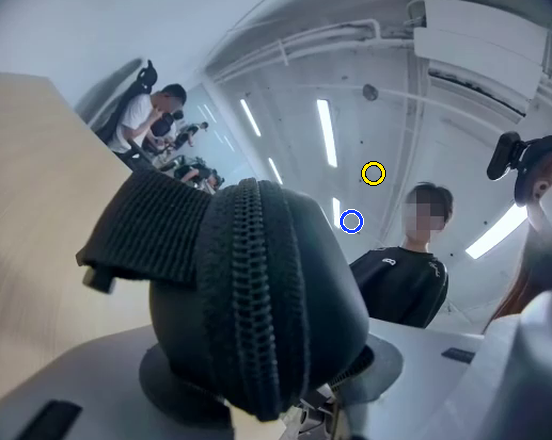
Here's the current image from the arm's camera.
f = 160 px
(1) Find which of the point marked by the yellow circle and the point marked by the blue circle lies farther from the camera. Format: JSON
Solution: {"estimate": "point marked by the blue circle"}
